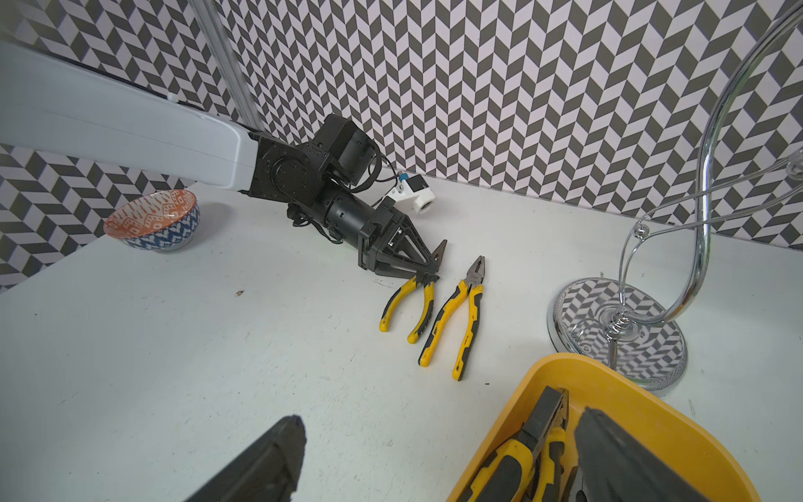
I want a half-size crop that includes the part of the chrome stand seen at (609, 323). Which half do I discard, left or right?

left

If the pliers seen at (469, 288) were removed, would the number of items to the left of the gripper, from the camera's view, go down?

no

